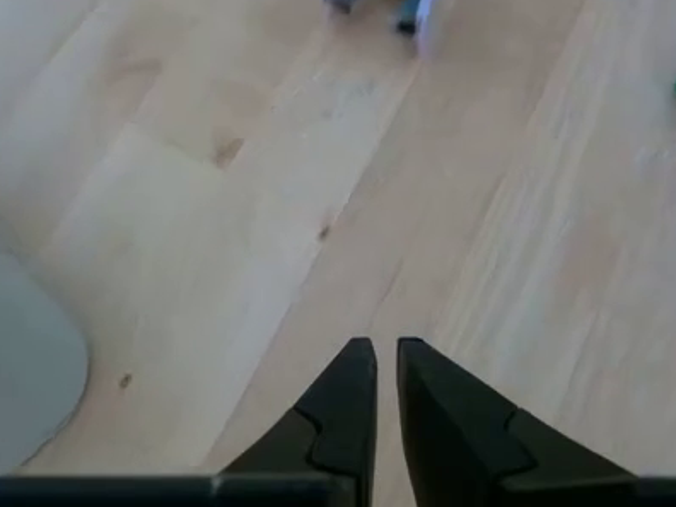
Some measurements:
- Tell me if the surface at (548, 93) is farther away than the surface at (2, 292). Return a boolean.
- True
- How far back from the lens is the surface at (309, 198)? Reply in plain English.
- Roughly 20.2 centimetres from the viewpoint.
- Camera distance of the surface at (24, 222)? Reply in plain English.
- About 20.4 centimetres.
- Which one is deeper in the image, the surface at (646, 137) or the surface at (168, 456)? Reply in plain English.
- My answer is the surface at (646, 137).
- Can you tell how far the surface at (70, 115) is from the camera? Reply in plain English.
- It's roughly 21.8 centimetres from the lens.
